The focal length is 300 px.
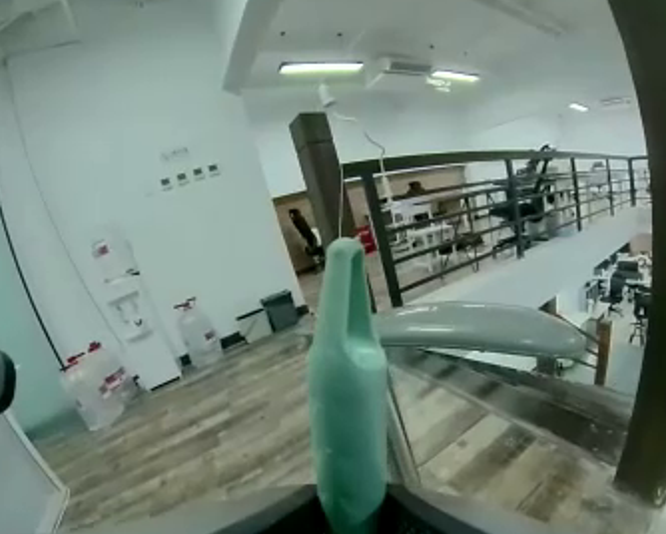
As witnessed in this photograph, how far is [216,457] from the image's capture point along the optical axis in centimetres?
104.2

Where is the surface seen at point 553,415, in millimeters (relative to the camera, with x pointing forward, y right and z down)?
(738, 710, 442)

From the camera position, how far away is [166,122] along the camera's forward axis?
90.51 inches

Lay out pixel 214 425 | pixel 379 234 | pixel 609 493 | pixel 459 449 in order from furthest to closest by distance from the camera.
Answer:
pixel 379 234
pixel 214 425
pixel 459 449
pixel 609 493

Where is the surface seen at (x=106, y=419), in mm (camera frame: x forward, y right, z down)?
(1642, -1591, 950)

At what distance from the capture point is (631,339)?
377.5 centimetres

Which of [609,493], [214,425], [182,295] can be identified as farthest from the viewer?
[182,295]

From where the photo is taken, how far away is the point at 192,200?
2.386 meters

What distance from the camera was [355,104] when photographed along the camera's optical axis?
5.415 metres

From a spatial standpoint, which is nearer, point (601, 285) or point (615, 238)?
point (615, 238)

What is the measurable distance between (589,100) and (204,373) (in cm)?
739.9

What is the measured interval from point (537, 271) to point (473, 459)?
6.883ft

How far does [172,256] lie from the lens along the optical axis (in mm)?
2301

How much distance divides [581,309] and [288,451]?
6.443 m

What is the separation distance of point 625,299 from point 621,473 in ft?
23.834

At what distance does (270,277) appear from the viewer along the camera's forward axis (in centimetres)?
264.1

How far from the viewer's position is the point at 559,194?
2836mm

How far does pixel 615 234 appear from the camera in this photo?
3099 millimetres

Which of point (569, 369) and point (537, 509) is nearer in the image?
point (537, 509)

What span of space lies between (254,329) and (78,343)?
1.403 m

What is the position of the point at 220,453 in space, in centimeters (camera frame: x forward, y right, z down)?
(106.4, -49.0, 75.2)

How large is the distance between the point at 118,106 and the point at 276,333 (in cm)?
228.9
